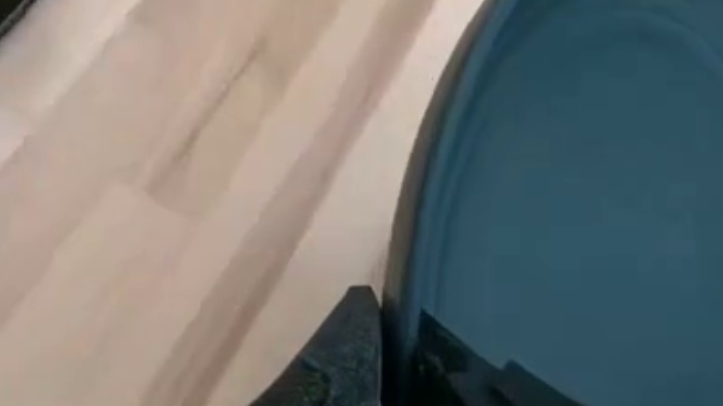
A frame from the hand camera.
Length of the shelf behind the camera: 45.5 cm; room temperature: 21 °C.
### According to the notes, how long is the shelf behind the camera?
The shelf behind the camera is 45.5 cm long.

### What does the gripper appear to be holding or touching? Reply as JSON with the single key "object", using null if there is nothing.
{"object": "blue round-edged dish or plate"}

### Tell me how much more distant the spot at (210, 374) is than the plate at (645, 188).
9.9 centimetres.

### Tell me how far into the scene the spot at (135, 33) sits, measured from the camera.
30.5 centimetres.

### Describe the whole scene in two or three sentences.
A blue, round-edged object that looks like a plate or shallow dish fills the right side of the view. It is over a pale wooden surface with a plank pattern, and dark gripper fingers reach in from the bottom edge. The image is slightly blurry.

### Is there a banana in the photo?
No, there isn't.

